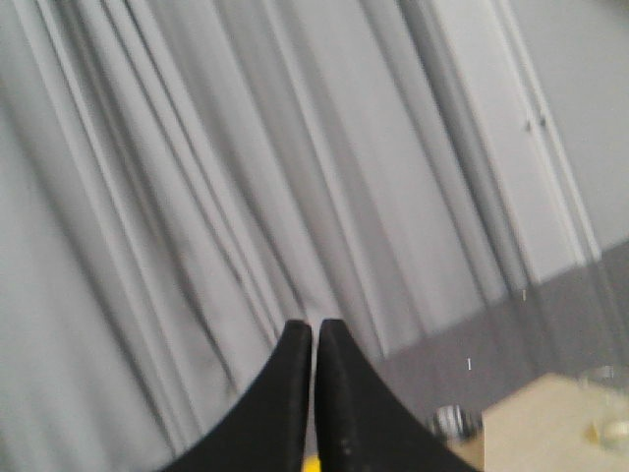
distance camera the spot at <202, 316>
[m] It's about 0.772 metres away.
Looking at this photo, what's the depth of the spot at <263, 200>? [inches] Looks like 32.3 inches.
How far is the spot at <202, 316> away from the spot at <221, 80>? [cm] 38.6 centimetres or so.
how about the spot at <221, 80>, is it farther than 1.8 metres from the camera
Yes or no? No
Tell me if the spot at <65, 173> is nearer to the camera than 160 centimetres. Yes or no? Yes
